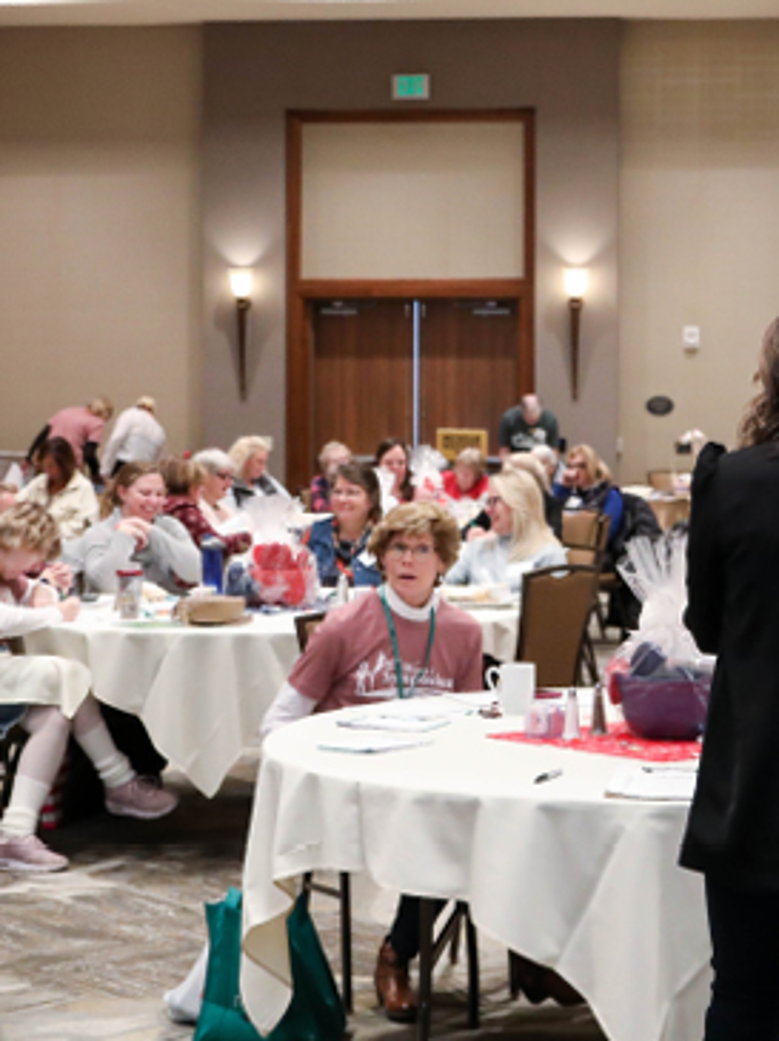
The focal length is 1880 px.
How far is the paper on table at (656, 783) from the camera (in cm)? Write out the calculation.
Opposite edges: (606, 784), (696, 784)
True span ≈ 15.1 cm
Apparent span = 696 - 606 = 90 px
Distance from the camera = focal length * true span / apparent span = 1880 * 15.1 / 90 = 315.4 cm
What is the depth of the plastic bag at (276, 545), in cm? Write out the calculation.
Opposite edges: (269, 496), (289, 607)
True span ≈ 39.3 cm
Apparent span = sqrt((289 - 269)^2 + (607 - 496)^2) = 113 px
Distance from the camera = focal length * true span / apparent span = 1880 * 39.3 / 113 = 653.8 cm
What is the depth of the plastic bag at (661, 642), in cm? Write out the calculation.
Opposite edges: (675, 530), (655, 739)
True span ≈ 41.2 cm
Apparent span = sqrt((675 - 655)^2 + (739 - 530)^2) = 210 px
Distance from the camera = focal length * true span / apparent span = 1880 * 41.2 / 210 = 368.8 cm
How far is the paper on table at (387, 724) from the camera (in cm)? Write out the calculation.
Opposite edges: (337, 724), (447, 724)
True span ≈ 22.8 cm
Apparent span = 447 - 337 = 110 px
Distance from the camera = focal length * true span / apparent span = 1880 * 22.8 / 110 = 389.7 cm
